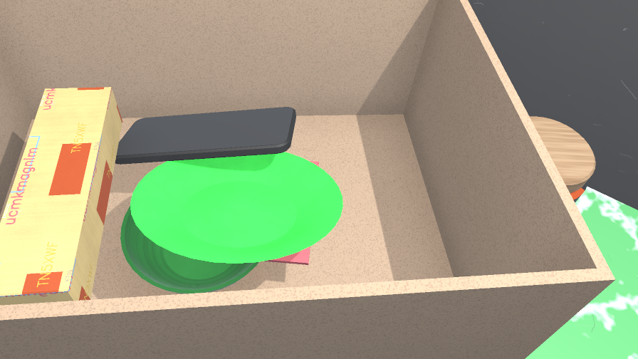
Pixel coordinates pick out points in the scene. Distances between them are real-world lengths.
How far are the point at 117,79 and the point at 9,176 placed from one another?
0.426 feet

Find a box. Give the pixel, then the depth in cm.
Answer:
(60,199), 33.5 cm

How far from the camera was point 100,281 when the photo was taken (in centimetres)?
40.7

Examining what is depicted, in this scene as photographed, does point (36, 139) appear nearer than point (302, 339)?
No

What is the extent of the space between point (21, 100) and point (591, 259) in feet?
1.624

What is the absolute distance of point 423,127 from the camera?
0.503 meters

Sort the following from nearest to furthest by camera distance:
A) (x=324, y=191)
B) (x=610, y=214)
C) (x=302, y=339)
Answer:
(x=302, y=339) < (x=324, y=191) < (x=610, y=214)

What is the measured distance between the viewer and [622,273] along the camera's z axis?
0.462 m

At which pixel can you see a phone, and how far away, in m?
(208, 135), 0.423 m

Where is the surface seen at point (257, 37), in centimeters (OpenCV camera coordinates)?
(-5.6, -13.0, 46.4)

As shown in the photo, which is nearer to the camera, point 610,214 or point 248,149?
point 248,149

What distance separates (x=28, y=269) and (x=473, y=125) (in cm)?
32.1

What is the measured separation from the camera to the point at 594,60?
575 millimetres

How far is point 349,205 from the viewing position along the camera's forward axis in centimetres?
47.8

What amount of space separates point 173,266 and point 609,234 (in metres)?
0.407

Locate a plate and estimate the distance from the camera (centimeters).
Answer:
(237, 206), 39.0 centimeters

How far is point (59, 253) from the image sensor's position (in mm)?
310

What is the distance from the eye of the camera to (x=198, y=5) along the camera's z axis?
17.03 inches

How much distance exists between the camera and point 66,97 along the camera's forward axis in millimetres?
396

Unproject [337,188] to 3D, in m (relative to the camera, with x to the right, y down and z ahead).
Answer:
(0.014, 0.007, 0.395)
